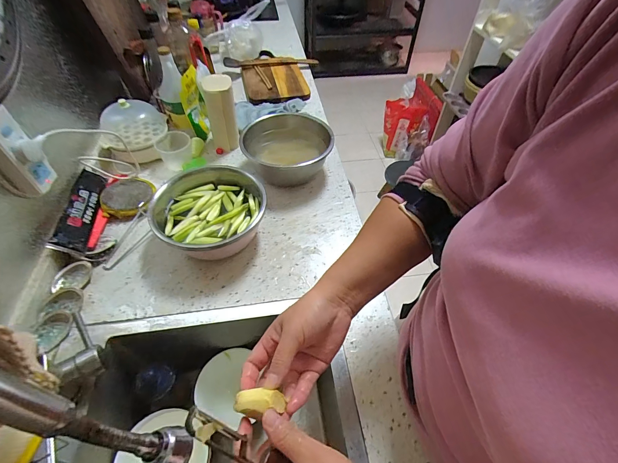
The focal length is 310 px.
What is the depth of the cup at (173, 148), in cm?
75.7
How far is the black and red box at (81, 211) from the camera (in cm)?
64.7
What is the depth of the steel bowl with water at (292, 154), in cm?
73.9
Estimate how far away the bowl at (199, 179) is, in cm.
60.9
